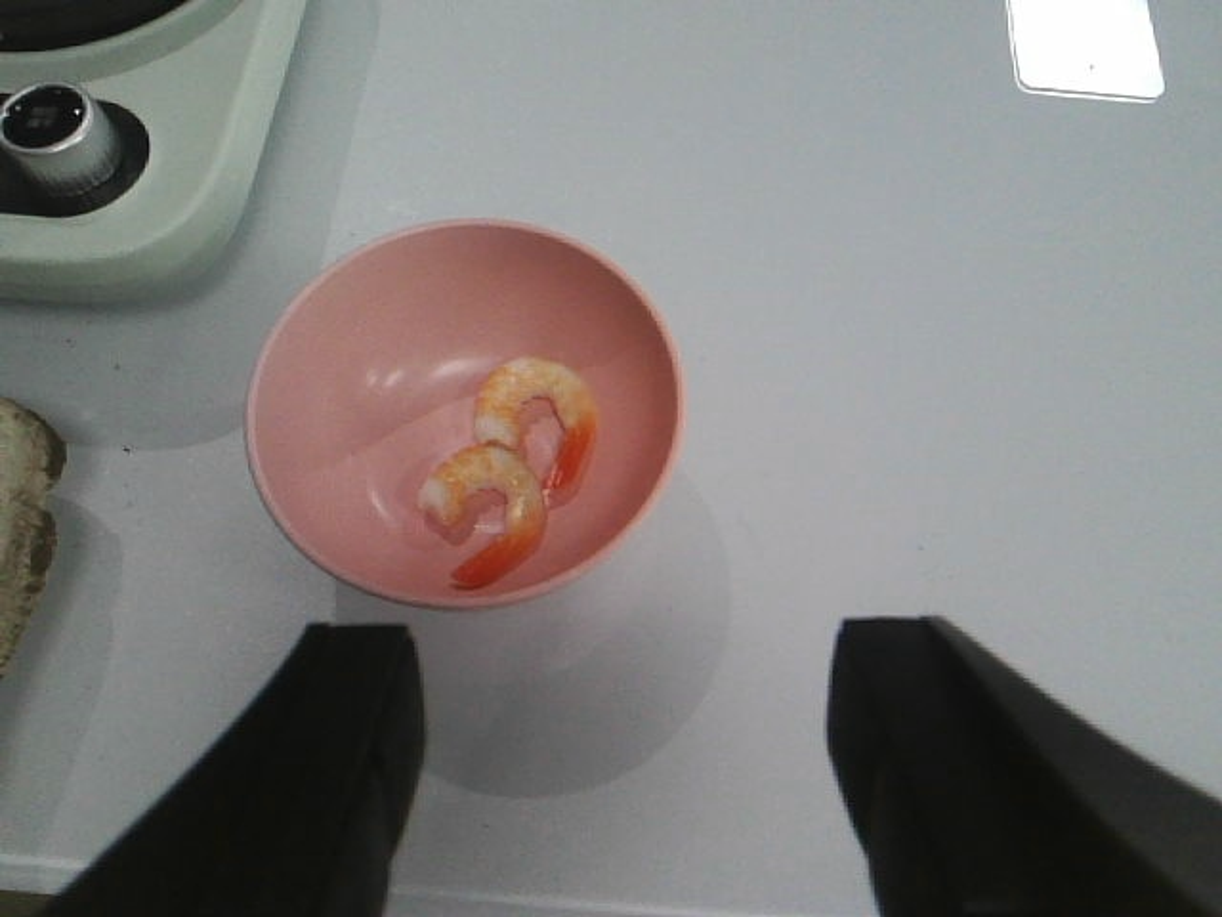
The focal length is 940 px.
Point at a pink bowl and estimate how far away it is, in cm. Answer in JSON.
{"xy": [375, 362], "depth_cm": 33.1}
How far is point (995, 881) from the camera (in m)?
0.076
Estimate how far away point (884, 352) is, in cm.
37.0
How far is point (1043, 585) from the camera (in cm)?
33.2
